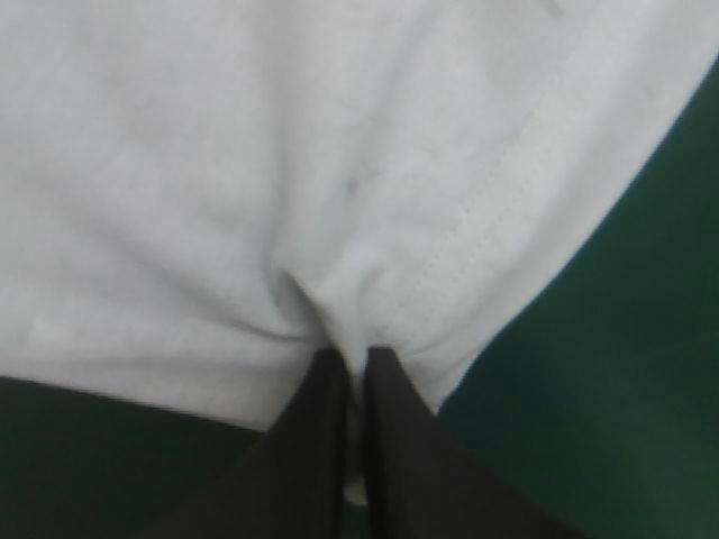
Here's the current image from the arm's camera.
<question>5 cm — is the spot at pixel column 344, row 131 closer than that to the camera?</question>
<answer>No.</answer>
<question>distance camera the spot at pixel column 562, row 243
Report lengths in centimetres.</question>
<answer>11.5</answer>
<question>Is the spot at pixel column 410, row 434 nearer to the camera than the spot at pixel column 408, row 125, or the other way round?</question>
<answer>spot at pixel column 410, row 434</answer>
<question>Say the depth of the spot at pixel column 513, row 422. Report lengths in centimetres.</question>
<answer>12.5</answer>
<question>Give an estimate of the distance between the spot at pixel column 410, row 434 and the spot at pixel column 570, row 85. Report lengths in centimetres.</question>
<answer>7.5</answer>
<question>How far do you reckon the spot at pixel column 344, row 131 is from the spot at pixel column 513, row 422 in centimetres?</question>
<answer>7.5</answer>
